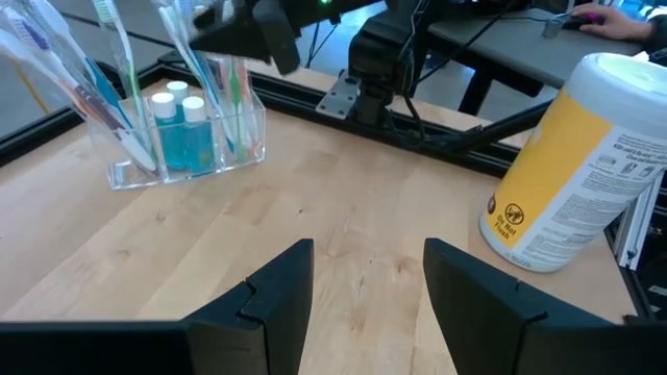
What distance is there between pixel (x=554, y=146) and pixel (x=136, y=173)? In cm, please.
Answer: 45.0 cm
What depth does the camera see pixel (x=66, y=281) at? In cm, please.
Answer: 29.7 cm
Say the depth of pixel (x=430, y=219). In cm, please.
Answer: 42.3 cm
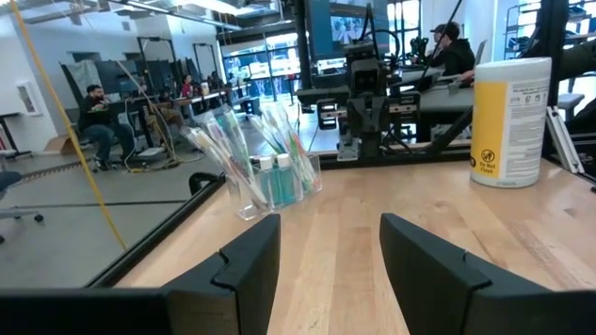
What distance is there between pixel (x=151, y=32) and pixel (x=42, y=148)? In cm, please.
Answer: 291.9 cm
What depth does the camera see pixel (x=460, y=123) at? In cm, please.
Answer: 66.5 cm
Say the depth of pixel (x=97, y=63). In cm, please.
Answer: 485.4 cm
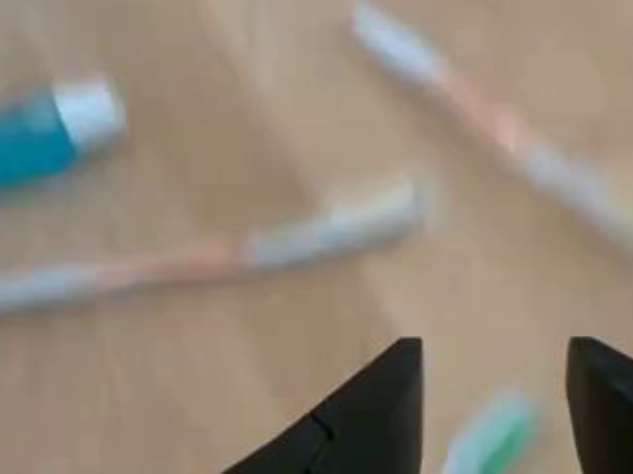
What distance is there between pixel (x=329, y=157) and pixel (x=285, y=73)? In cm, please.
Answer: 5.1 cm
What depth does the camera see pixel (x=285, y=73) at? In cm, please.
Answer: 28.1 cm
Say the depth of pixel (x=88, y=83). In cm, please.
Answer: 29.4 cm
